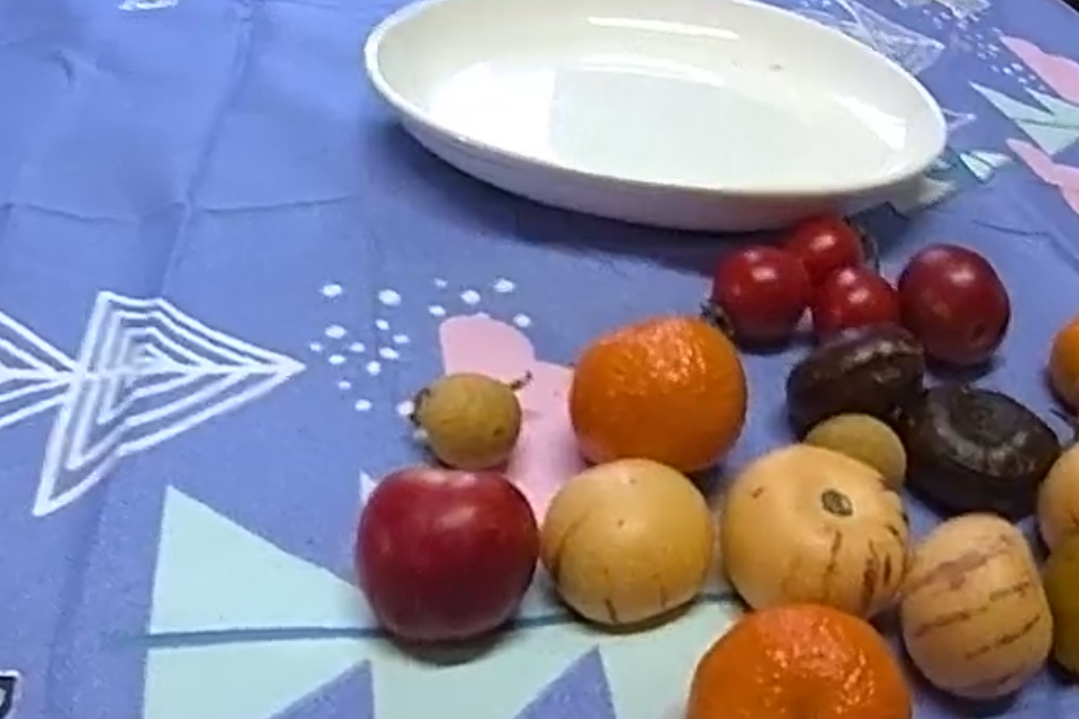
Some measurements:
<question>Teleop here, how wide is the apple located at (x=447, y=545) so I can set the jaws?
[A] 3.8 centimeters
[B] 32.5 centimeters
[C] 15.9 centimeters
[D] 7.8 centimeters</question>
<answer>A</answer>
